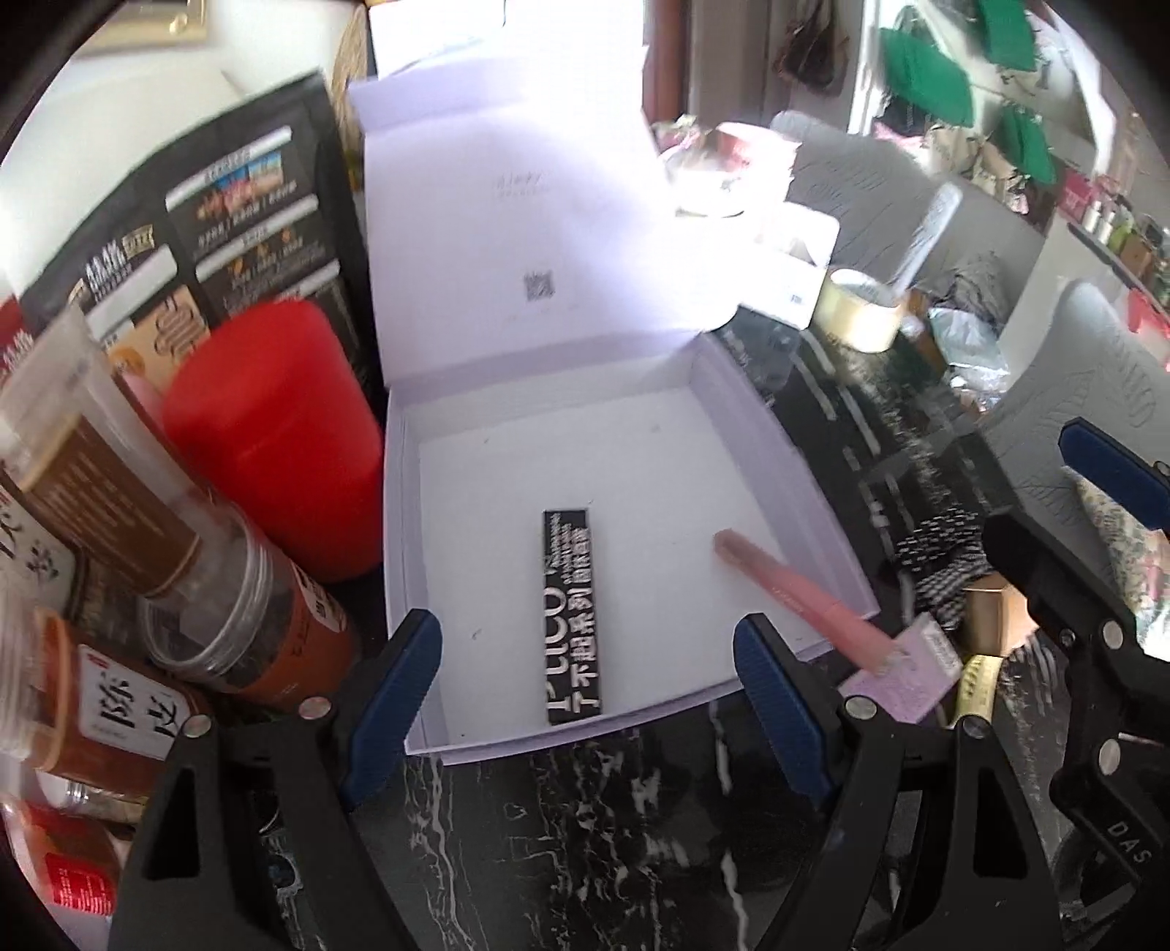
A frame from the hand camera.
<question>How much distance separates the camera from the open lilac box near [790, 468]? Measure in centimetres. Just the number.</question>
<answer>23.3</answer>
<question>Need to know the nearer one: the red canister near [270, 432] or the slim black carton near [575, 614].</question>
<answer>red canister</answer>
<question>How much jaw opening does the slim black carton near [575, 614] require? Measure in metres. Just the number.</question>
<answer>0.026</answer>
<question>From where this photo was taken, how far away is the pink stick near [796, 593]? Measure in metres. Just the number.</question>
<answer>0.188</answer>
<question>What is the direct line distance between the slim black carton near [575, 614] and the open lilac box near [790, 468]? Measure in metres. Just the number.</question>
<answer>0.143</answer>
